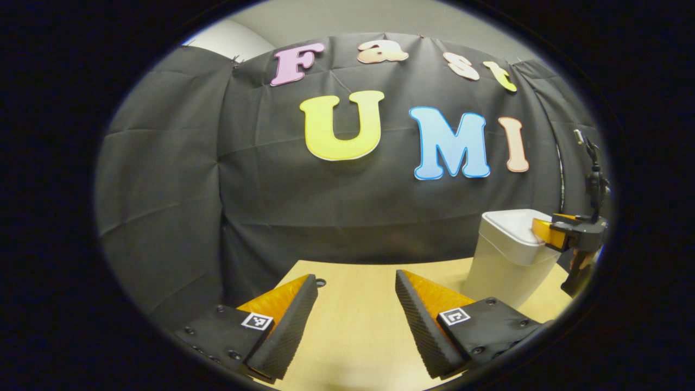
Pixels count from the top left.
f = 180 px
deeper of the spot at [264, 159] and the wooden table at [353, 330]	the spot at [264, 159]
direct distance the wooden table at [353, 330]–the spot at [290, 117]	91.8cm
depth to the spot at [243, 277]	81.4cm
